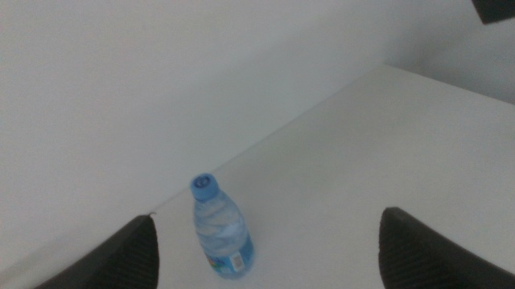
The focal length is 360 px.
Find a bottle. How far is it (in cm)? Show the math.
Pixel: (220, 227)
Edge pixels: (197, 233), (243, 218)
Span in the image = sqrt((243 - 197)^2 + (233 - 218)^2) = 48 px
True span ≈ 6.0 cm
Depth = focal length * true span / span in the image = 360 * 6.0 / 48 = 45.0 cm
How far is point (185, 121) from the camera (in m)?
0.593
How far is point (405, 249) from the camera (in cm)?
9.9
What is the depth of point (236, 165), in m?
0.679
